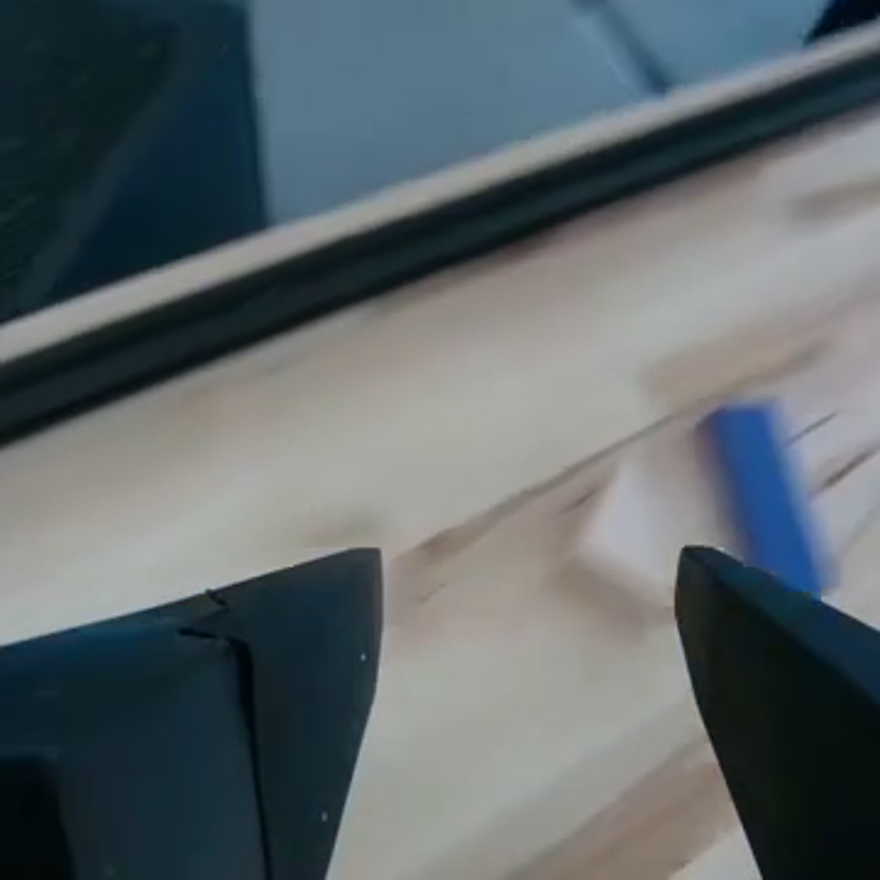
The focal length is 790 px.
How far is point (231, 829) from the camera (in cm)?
5.6
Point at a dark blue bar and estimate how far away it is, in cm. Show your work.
Position in the image: (768, 499)
Endpoints: (733, 513), (803, 490)
Size in pixels = √((803 - 733)² + (513 - 490)²) = 74 px
True size ≈ 2.7 cm
Distance from the camera = focal length × true size / size in pixels = 790 × 2.7 / 74 = 28.8 cm
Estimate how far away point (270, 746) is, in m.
0.064
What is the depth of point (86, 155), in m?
0.638
